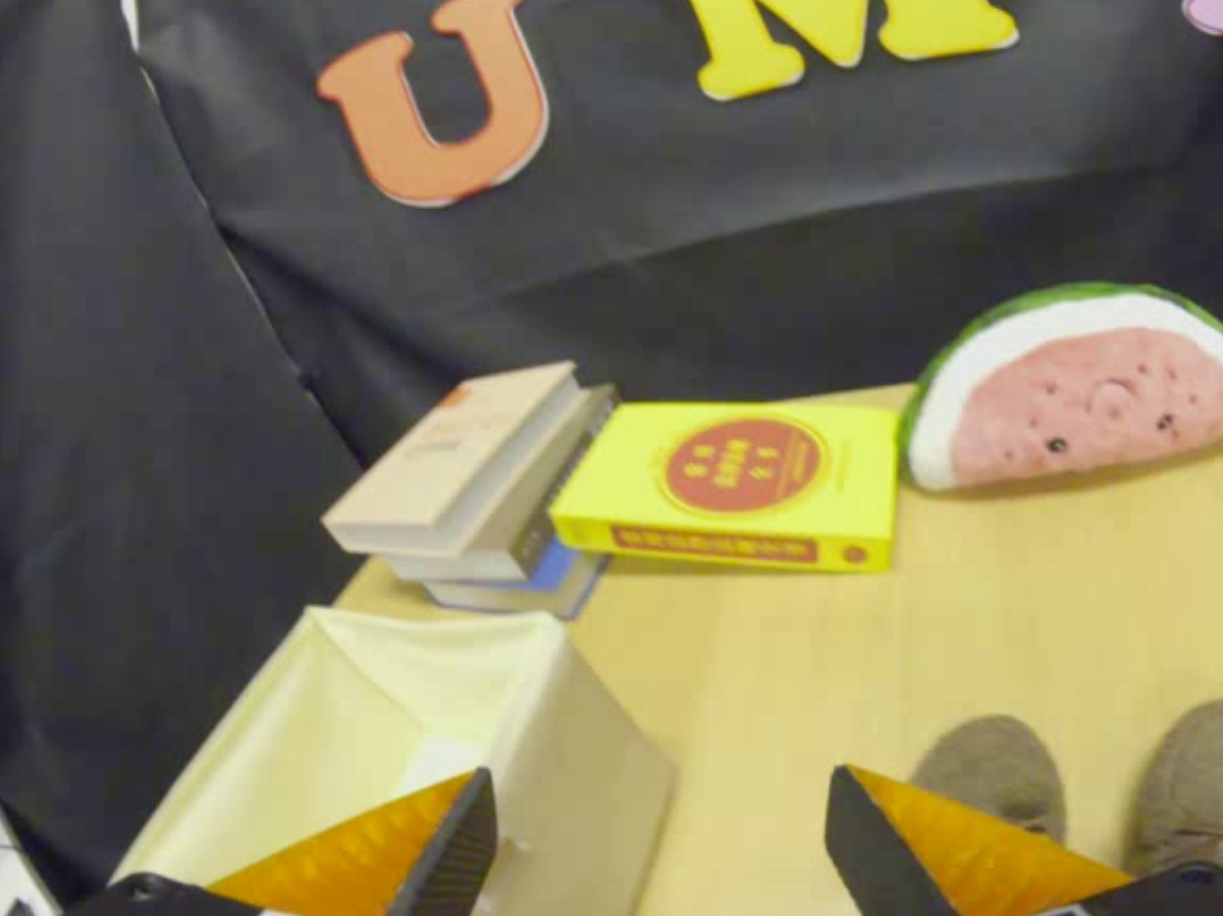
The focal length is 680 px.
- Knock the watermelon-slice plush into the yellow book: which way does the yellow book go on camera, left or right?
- Left.
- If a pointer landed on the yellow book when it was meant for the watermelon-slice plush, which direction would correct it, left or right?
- Right.
